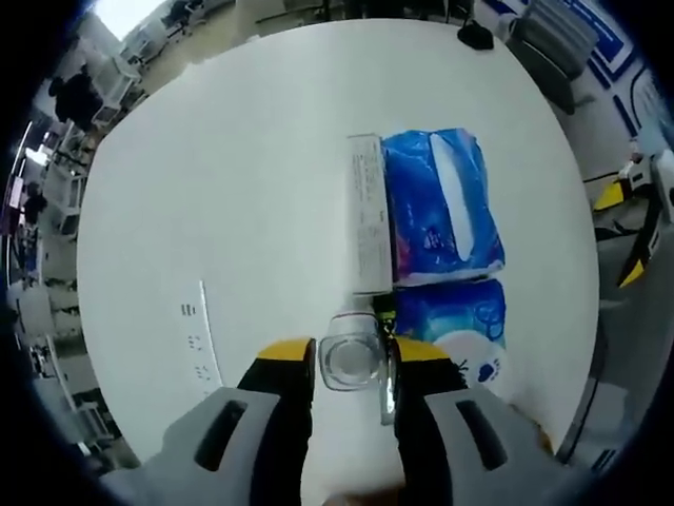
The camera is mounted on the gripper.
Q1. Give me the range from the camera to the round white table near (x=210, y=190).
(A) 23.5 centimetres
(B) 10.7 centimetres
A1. (A)

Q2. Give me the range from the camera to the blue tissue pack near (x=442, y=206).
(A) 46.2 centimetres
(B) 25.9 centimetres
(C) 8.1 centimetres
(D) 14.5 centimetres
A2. (D)

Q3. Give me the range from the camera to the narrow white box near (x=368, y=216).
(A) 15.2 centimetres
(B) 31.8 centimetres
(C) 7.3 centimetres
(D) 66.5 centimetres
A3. (A)

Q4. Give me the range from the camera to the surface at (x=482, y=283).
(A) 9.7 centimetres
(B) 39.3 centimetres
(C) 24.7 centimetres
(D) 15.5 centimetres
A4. (D)

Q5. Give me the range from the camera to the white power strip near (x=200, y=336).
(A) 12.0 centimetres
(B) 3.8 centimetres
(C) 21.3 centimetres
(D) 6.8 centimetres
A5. (C)

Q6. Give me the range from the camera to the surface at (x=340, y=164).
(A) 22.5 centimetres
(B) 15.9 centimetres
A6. (A)

